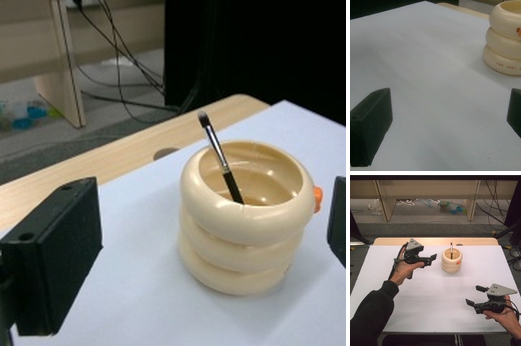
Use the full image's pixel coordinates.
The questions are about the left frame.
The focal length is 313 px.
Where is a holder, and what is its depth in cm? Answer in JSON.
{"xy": [245, 216], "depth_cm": 20.0}
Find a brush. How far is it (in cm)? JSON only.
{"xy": [222, 160], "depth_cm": 25.0}
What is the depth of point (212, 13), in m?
1.205
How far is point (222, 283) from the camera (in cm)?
24.3
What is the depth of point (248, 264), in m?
0.225
